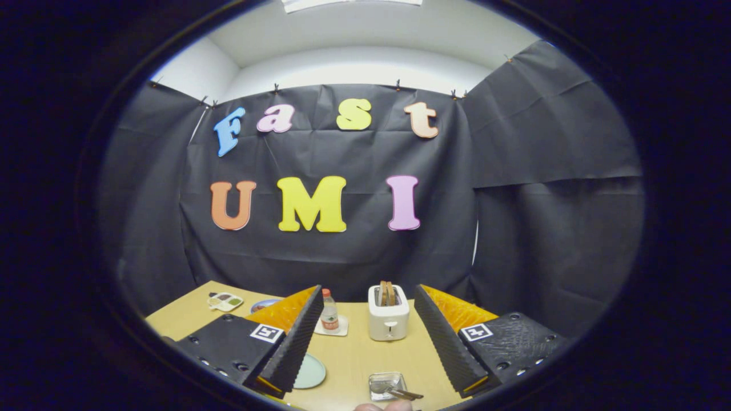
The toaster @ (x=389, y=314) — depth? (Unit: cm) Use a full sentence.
The toaster @ (x=389, y=314) lies at roughly 43.3 centimetres from the camera.

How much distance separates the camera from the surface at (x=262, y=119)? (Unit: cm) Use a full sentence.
Looking through the camera, the surface at (x=262, y=119) is about 83.2 centimetres away.

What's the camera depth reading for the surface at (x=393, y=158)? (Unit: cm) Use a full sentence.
In camera coordinates, the surface at (x=393, y=158) has a depth of 90.9 centimetres.

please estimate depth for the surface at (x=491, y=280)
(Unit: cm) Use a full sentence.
Along the camera's viewing axis, the surface at (x=491, y=280) is 68.5 centimetres out.

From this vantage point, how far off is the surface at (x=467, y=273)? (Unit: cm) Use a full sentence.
The camera is separated from the surface at (x=467, y=273) by 86.0 centimetres.

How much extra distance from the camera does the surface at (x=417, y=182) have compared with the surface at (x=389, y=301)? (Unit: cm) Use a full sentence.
Subtracting the depth of the surface at (x=389, y=301) from that of the surface at (x=417, y=182) gives 37.6 centimetres.

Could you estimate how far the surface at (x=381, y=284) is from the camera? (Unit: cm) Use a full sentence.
The distance from the camera to the surface at (x=381, y=284) is 55.7 centimetres.

